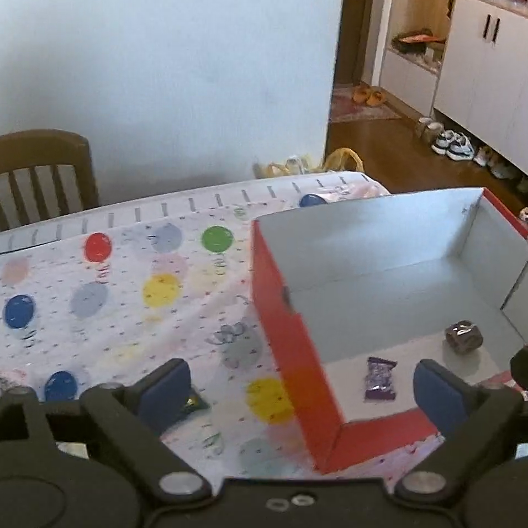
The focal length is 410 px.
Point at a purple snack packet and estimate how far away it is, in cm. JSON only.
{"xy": [379, 380], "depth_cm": 36.4}
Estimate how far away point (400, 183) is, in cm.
204.3
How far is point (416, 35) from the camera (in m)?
2.512
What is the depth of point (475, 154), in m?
2.241
